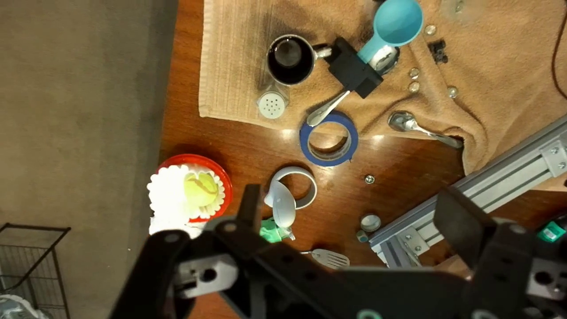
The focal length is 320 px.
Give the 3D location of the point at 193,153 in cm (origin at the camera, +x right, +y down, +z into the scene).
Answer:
(-18.0, -1.5, 63.5)

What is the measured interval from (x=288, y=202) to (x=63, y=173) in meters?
1.365

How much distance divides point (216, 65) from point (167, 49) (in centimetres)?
84.5

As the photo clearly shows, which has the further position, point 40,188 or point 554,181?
point 40,188

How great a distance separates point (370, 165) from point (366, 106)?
0.126m

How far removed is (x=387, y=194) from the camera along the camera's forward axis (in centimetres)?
68.9

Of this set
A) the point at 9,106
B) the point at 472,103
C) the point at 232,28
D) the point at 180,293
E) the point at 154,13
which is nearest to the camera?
the point at 180,293

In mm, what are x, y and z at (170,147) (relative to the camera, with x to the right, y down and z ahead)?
(-222, -25, 628)

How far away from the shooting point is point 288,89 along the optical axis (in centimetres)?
57.7

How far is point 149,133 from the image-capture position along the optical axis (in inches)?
56.34

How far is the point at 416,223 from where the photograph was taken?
68.6 centimetres

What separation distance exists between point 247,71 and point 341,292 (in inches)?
20.89

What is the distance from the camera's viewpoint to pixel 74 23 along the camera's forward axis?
48.45 inches

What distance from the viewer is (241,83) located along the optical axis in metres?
0.575

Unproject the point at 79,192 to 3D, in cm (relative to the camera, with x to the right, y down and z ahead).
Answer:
(-97.8, 15.2, 154.7)

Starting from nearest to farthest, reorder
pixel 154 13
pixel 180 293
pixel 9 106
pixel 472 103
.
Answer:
pixel 180 293 → pixel 472 103 → pixel 154 13 → pixel 9 106

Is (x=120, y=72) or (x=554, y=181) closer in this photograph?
(x=554, y=181)

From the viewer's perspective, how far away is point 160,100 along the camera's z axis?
136.9 cm

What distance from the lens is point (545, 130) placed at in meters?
0.622

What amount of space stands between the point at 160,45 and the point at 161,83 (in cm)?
15.2

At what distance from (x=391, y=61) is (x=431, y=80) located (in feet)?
0.251

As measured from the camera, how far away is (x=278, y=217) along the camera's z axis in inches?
23.56

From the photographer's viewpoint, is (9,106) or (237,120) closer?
(237,120)
